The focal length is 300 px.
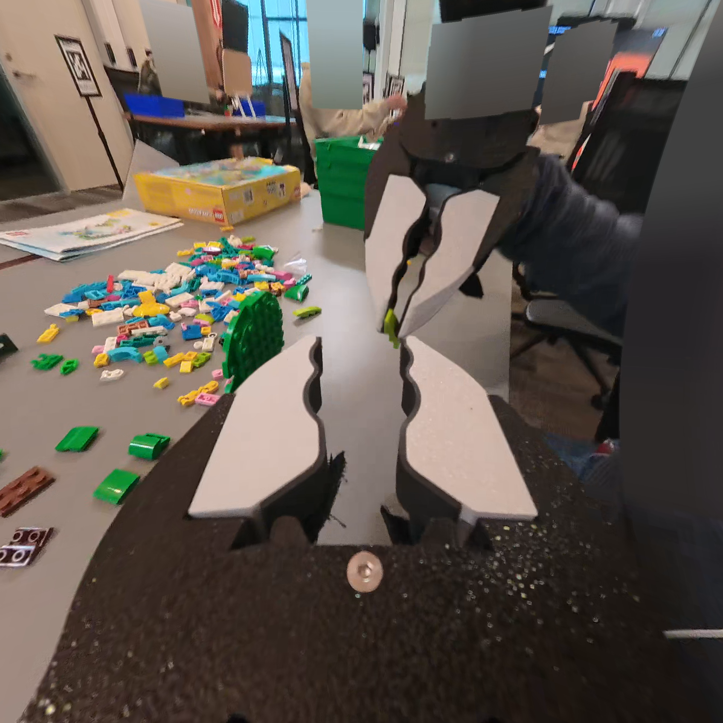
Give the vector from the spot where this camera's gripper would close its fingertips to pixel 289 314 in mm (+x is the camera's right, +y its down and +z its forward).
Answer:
(-79, -41, 186)

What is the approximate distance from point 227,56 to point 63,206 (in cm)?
206.4

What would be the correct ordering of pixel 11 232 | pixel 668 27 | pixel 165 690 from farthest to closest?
pixel 668 27 > pixel 11 232 > pixel 165 690

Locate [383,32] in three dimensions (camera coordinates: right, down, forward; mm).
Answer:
(317, -4735, 4367)

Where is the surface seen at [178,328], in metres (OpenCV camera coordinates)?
(-0.179, -0.033, 0.297)

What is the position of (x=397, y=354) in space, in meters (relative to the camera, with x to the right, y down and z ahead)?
(0.034, -0.007, 0.288)

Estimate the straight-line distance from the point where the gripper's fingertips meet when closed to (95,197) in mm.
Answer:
4282

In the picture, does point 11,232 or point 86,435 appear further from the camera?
point 11,232

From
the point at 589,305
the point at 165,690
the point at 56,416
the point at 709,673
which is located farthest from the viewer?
the point at 589,305

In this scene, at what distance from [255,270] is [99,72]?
4661 mm

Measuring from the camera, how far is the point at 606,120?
0.829 m

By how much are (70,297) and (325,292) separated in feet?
0.875

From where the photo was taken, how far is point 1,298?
1.032 ft

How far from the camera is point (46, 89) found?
9.132ft

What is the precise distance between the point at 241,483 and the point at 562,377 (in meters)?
1.606

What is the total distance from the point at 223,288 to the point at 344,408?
0.238 meters

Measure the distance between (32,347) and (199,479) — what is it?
1.035 feet

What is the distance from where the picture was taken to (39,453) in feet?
0.615

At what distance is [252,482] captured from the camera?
0.067m

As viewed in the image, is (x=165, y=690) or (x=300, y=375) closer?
(x=165, y=690)

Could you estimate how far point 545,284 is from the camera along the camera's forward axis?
0.286 metres

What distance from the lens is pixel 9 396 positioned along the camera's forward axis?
8.63 inches

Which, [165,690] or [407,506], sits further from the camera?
[407,506]

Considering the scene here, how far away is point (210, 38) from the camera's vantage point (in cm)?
267.3

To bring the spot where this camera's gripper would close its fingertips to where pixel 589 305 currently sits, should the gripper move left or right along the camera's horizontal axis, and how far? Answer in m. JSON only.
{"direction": "right", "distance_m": 0.215}

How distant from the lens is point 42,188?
3.007 meters

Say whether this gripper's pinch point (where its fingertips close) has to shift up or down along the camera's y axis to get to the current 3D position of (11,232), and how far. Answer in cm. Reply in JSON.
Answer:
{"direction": "up", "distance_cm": 16.8}
